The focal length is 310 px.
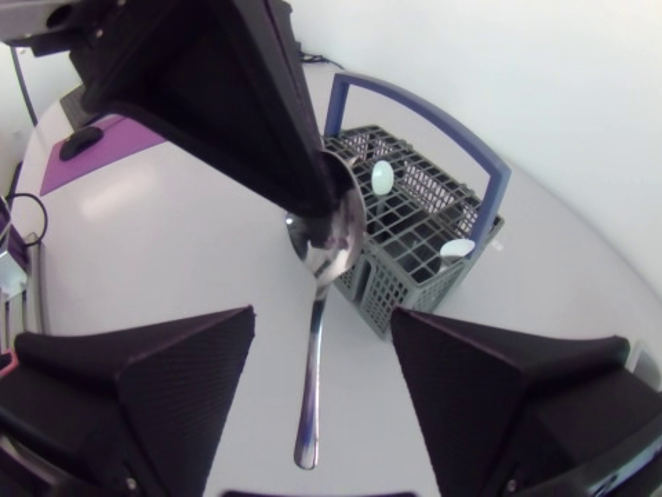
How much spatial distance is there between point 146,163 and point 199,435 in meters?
0.580

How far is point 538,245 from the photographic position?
44.5 centimetres

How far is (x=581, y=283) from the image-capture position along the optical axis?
39.7cm

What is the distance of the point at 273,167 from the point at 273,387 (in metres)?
0.267

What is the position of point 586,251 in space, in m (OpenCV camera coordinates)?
(0.481, 0.014, 0.445)

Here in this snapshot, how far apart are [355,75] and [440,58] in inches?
19.50

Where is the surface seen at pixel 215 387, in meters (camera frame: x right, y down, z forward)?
(-0.032, 0.039, 0.077)

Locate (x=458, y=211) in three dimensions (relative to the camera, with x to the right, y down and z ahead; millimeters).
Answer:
(131, -36, 303)

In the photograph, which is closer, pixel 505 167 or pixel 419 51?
pixel 505 167

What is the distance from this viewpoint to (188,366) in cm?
6.2

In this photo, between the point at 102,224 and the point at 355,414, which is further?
the point at 102,224

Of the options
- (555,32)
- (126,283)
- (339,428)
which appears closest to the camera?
(339,428)

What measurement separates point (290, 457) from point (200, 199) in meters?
0.379

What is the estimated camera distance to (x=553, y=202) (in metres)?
0.529

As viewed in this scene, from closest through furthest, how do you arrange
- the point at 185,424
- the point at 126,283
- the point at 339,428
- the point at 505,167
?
the point at 185,424, the point at 505,167, the point at 339,428, the point at 126,283

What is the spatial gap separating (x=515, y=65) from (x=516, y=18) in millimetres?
106

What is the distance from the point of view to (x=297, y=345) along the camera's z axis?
1.060 feet

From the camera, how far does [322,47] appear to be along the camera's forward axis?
90.8cm

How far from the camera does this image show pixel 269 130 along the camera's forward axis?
76 millimetres

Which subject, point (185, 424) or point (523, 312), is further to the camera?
point (523, 312)

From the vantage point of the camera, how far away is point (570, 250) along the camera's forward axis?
44.3 cm

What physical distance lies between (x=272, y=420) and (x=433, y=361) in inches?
9.78

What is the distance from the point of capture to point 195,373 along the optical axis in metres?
0.065
